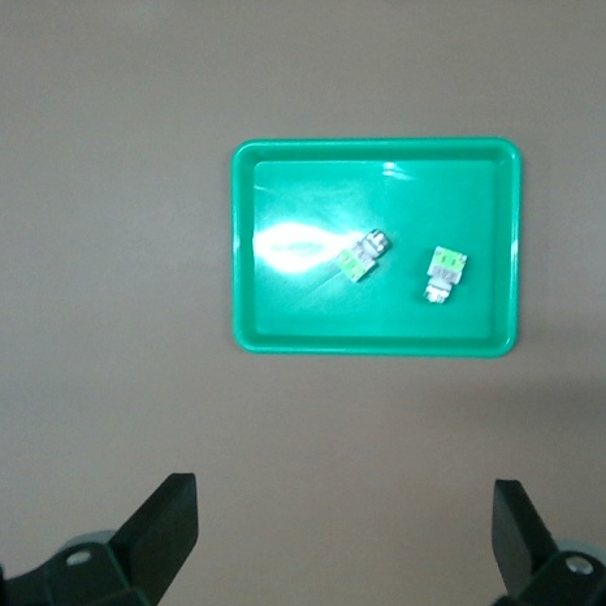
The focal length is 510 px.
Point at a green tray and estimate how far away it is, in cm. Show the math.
Pixel: (308, 195)
Endpoints: (233, 247), (516, 247)
Apparent span = 516 - 233 = 283 px
Actual span: about 33.5 cm
Distance from the camera = focal length * actual span / apparent span = 510 * 33.5 / 283 = 60.4 cm
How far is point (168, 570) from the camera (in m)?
0.132
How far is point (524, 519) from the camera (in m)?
0.124
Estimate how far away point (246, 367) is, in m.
0.635
